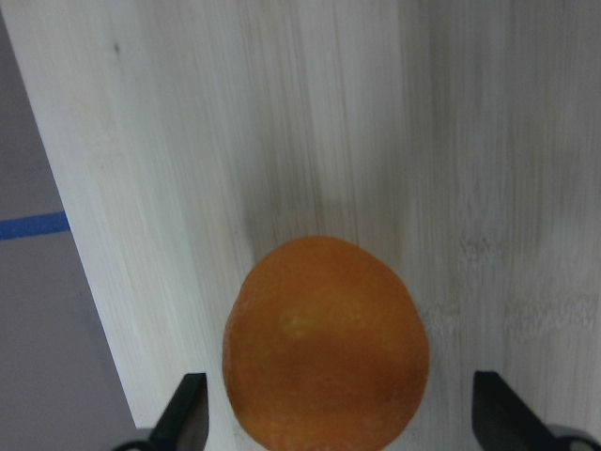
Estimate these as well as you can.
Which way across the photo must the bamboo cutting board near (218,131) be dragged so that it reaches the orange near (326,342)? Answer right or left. right
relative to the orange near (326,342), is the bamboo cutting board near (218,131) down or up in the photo up
